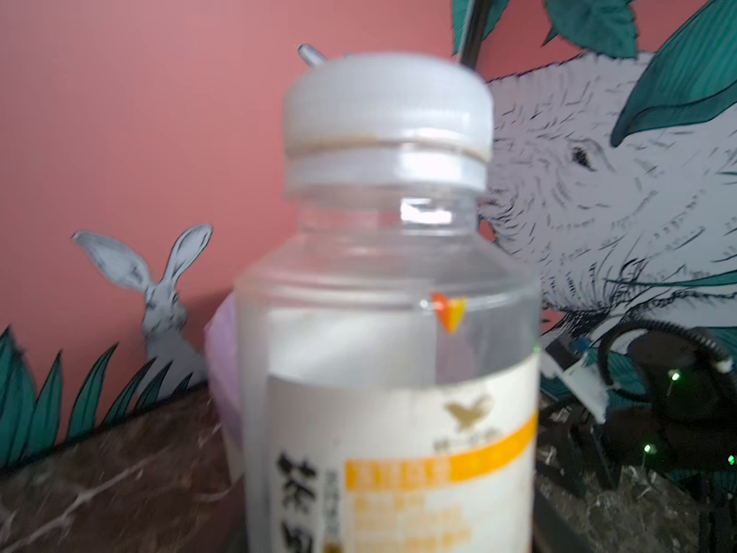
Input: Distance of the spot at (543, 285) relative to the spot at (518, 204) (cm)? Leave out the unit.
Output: 19.0
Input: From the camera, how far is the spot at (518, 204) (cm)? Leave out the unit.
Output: 72.4
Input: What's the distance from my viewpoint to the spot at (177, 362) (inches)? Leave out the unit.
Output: 22.9
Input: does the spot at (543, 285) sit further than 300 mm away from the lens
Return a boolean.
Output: true
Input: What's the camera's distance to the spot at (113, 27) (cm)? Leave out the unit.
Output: 36.0
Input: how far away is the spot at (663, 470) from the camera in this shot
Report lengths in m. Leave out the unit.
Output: 0.307
